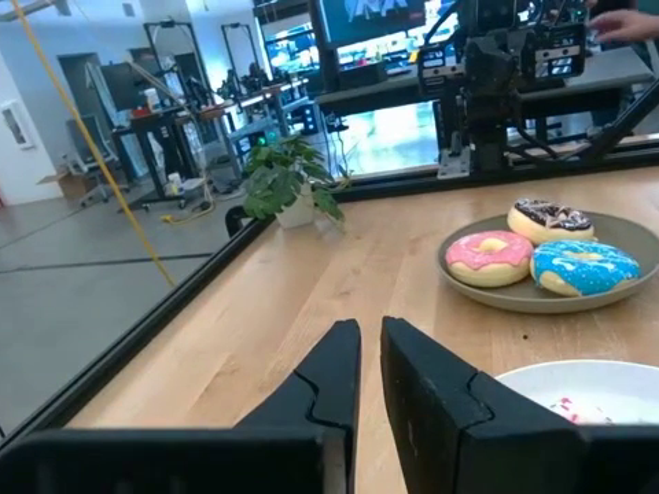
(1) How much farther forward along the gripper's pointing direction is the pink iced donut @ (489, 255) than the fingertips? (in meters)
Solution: Roughly 0.301 m
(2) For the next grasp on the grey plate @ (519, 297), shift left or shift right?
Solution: Right
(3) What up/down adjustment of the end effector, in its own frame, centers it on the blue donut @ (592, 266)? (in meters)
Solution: 0.079 m down
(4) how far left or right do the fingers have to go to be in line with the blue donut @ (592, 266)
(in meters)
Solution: 0.208 m right
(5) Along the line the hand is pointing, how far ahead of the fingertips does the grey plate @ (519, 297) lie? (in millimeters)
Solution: Roughly 262 mm
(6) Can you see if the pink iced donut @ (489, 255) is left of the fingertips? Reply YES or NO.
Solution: NO
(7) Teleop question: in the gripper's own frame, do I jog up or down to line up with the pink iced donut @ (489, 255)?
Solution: Down
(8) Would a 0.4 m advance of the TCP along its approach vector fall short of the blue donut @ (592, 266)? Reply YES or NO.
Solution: NO
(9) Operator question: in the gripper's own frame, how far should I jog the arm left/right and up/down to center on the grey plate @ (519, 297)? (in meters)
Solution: 0.164 m right and 0.118 m down
